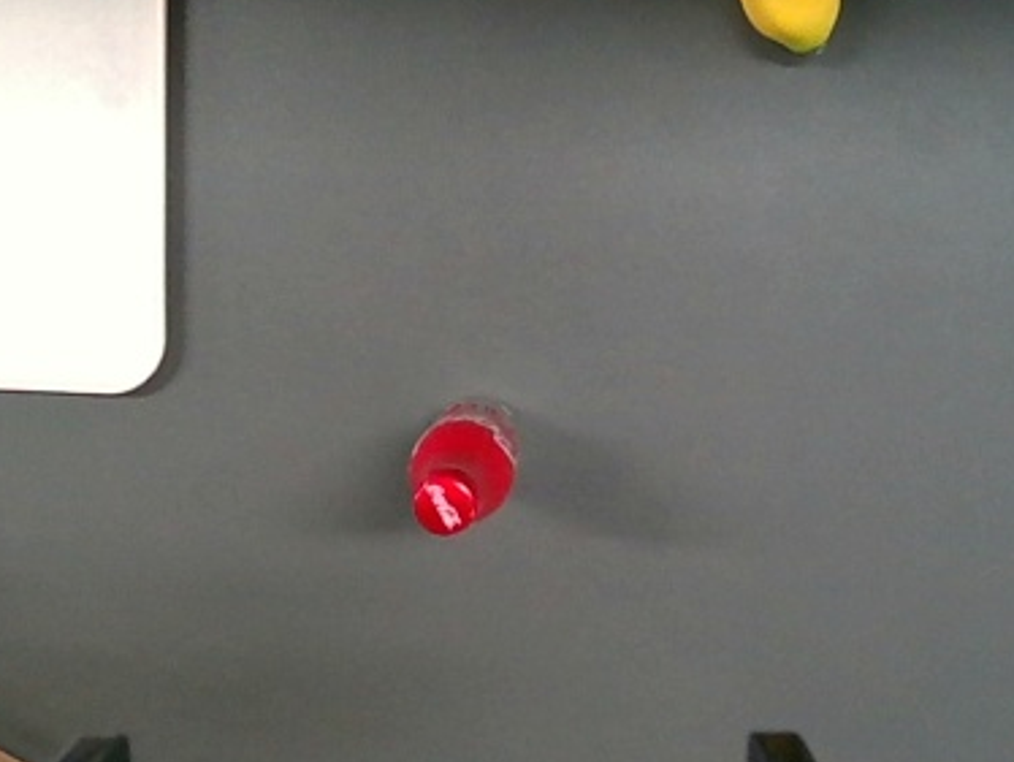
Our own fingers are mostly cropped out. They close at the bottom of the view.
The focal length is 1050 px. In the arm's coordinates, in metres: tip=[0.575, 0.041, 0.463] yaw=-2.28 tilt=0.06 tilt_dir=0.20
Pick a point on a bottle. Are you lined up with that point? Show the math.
Bottle: at (459, 475)
Where the gripper would land: (519, 409)
Gap right in the image ≈ -0.023 m
Gap up in the image ≈ -0.010 m
Image right, in the arm's axes = (cos(yaw), sin(yaw)) = (cos(-2.28), sin(-2.28)) = (-0.651, -0.759)
Image up, in the arm's axes = (-sin(yaw), cos(yaw)) = (0.759, -0.651)
Move = gap right × image right + gap up × image up = -0.023 × (-0.651, -0.759) + (-0.010) × (0.759, -0.651) = (0.007, 0.024) m
Target = tip + move = (0.575, 0.041) + (0.007, 0.024) = (0.582, 0.065) m
Distance to move = √(0.007² + 0.024²) = 0.025 m
Lined up (within 0.02 m)? 0.025 ≥ 0.02, so no
